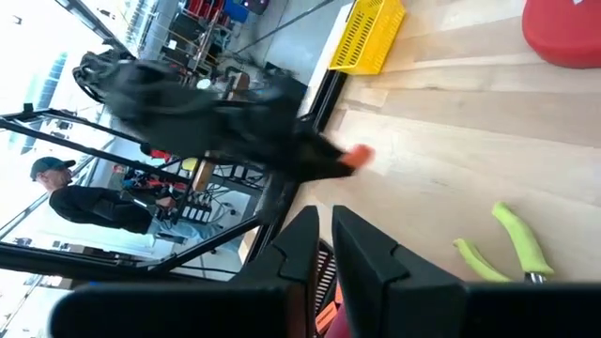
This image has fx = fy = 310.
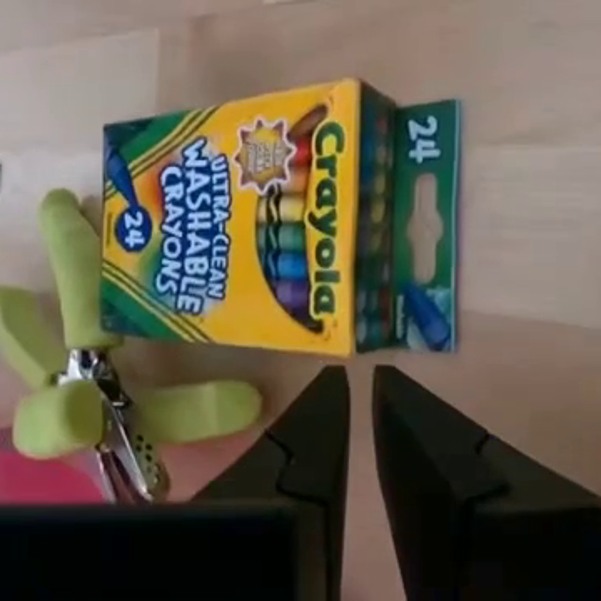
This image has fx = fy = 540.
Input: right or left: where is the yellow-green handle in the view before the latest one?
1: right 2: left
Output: 1
